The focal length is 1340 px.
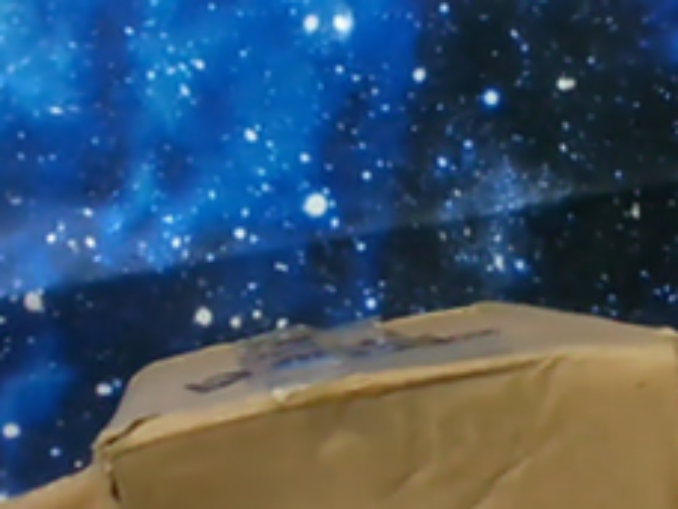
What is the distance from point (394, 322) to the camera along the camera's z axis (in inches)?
14.63

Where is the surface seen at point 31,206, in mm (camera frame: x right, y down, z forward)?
(-82, -13, 361)

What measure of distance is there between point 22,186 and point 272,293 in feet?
0.239

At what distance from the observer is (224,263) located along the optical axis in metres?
0.370

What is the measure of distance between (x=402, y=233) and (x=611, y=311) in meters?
0.066

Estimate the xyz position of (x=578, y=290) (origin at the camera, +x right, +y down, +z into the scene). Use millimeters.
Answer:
(69, 10, 387)

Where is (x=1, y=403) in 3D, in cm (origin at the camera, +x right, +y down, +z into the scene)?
(-9.0, 4.0, 36.2)

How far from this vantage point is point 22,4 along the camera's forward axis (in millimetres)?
359

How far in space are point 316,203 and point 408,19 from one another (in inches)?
2.29

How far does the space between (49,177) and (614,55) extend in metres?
0.163

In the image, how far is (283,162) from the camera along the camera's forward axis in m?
0.371

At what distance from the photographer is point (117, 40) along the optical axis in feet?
1.191

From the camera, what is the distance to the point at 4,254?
0.361m

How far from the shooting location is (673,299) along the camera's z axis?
39.2cm

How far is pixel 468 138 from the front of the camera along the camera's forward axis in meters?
0.380

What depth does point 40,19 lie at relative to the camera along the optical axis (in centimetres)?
36.0
